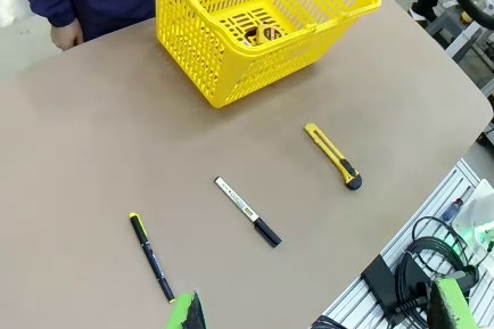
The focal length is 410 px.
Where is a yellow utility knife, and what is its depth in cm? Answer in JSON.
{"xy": [351, 175], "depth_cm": 71.8}
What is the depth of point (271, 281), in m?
0.581
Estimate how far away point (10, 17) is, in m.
1.595
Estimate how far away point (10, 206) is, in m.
0.475
